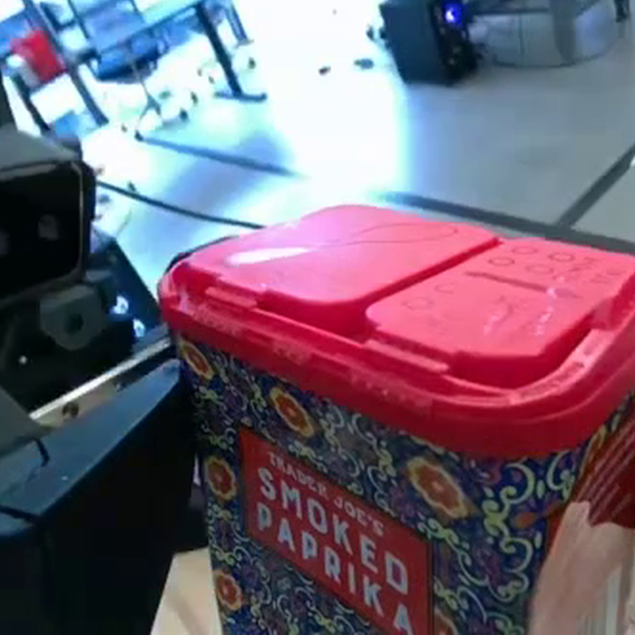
Query: If the camera pans steadily, which direction, right or left, makes the red lid drop out of view soonest?
Result: Left.
Query: If the red lid must leave the photo by the nearest side, which way does it travel, left or right?
Result: Right.
